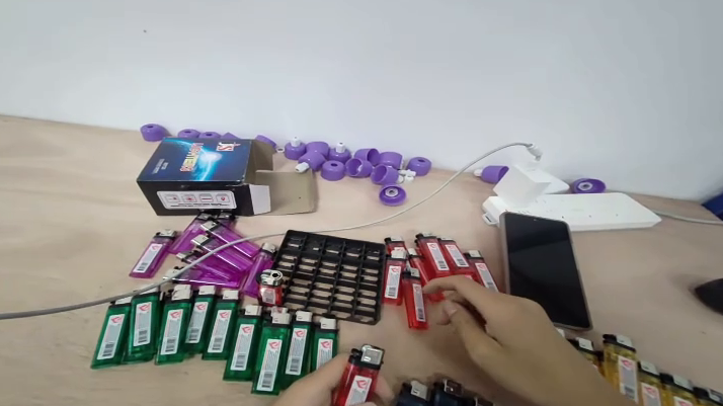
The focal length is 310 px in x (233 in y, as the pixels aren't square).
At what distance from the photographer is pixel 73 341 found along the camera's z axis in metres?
0.244

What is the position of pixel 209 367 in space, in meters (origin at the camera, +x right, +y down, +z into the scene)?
(-0.130, 0.185, 0.250)

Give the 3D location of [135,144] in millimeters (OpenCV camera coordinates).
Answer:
(-389, -134, 486)

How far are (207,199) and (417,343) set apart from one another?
0.304 meters

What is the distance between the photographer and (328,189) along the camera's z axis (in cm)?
47.3

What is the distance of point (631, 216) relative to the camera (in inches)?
19.68

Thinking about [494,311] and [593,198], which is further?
[593,198]

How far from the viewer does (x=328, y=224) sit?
0.400 m

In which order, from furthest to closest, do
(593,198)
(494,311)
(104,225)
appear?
(593,198)
(104,225)
(494,311)

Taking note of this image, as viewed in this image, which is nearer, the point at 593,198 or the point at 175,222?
the point at 175,222

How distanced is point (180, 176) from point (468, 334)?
0.348 metres

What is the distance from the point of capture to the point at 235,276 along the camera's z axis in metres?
0.318

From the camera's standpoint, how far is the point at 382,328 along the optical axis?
0.313m

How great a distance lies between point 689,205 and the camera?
61.9cm

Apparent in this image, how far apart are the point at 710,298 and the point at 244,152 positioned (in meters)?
0.599

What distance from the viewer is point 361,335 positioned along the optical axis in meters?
0.301

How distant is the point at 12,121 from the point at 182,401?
686 mm

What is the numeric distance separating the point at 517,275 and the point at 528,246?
4.34 inches

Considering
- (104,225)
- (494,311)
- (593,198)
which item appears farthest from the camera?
(593,198)

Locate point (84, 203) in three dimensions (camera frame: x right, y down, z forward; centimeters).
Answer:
(-37.0, 0.0, 36.7)

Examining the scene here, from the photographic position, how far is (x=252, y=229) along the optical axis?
0.372 meters

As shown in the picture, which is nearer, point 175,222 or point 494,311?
point 494,311

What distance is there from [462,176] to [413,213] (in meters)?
0.163
